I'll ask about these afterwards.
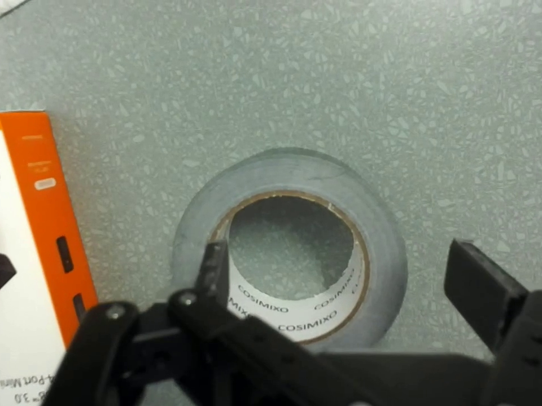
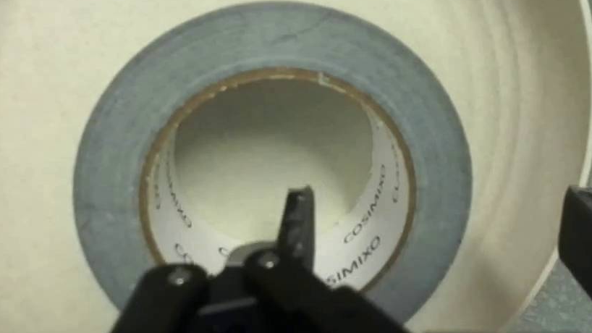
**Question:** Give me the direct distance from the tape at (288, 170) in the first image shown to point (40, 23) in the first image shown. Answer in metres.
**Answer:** Roughly 0.178 meters in a straight line.

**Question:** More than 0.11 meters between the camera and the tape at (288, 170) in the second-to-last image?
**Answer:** yes

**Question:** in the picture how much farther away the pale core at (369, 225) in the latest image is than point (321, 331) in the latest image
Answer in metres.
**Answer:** Around 0.099 meters, I think.

